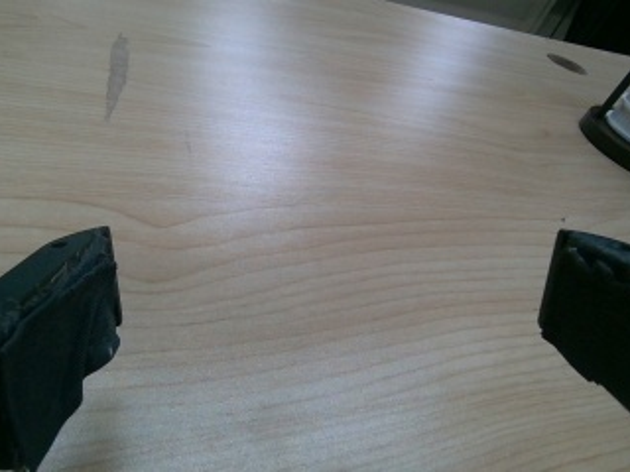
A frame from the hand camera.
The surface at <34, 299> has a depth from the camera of 5.8 cm.
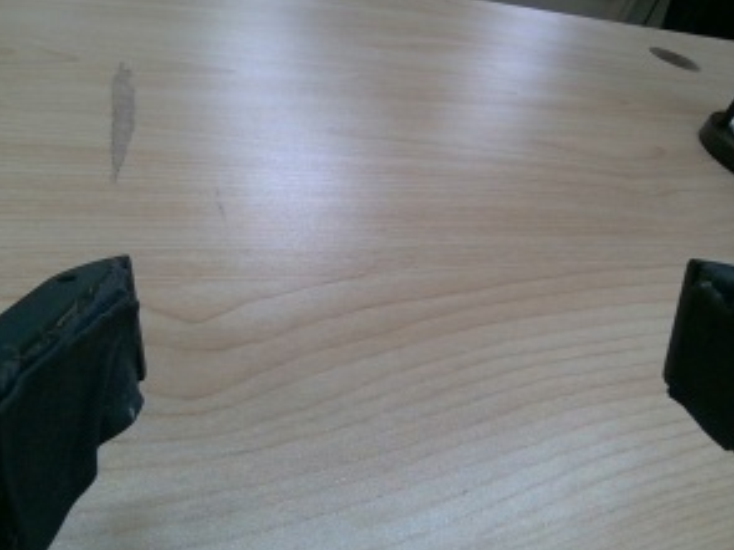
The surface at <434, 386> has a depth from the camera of 15.8 cm.
